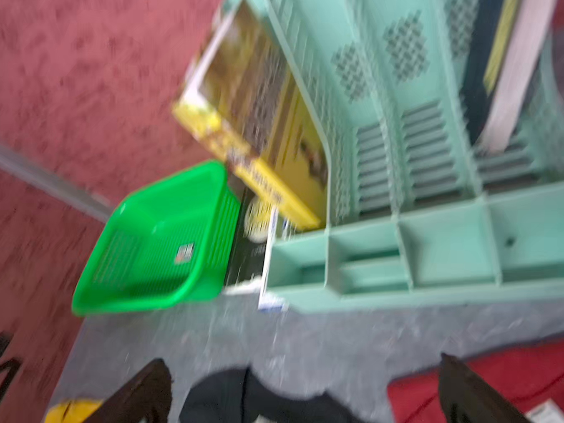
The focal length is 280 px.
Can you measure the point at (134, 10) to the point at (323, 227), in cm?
About 42.5 centimetres
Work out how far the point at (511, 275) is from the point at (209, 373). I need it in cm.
About 43.2 centimetres
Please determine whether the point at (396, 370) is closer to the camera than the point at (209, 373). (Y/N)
Y
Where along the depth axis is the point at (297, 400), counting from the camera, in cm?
About 35.3 centimetres
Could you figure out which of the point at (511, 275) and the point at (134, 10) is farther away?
The point at (134, 10)
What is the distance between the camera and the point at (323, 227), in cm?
About 39.6 centimetres
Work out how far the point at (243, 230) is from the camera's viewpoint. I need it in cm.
About 55.0 centimetres
